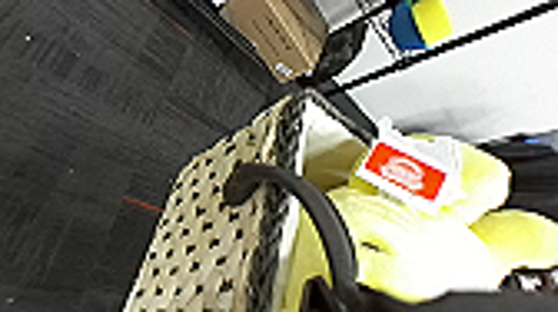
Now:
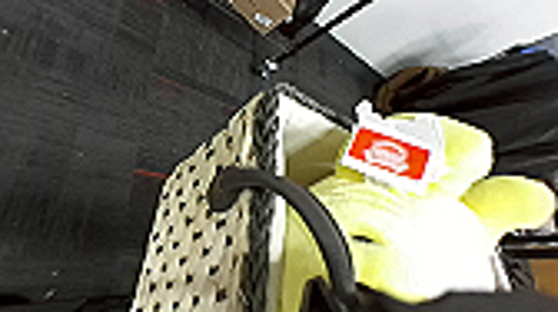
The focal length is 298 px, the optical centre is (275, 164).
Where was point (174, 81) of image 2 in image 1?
[186, 109]
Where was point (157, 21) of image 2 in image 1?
[182, 54]
